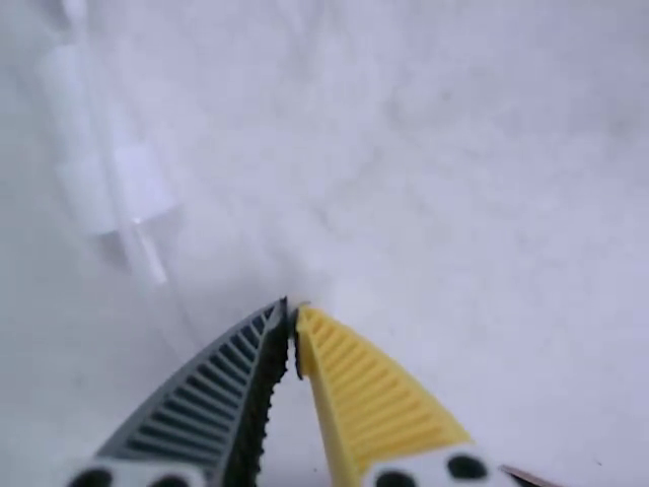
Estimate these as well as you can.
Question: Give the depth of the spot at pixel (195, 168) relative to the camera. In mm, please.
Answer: 122 mm

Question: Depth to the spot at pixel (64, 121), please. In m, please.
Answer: 0.119 m

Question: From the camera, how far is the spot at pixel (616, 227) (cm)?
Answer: 12.3 cm

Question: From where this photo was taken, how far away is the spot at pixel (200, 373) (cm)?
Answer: 9.7 cm

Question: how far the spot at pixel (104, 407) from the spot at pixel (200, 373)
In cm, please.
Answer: 7.3 cm

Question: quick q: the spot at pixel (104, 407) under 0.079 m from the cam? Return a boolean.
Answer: False

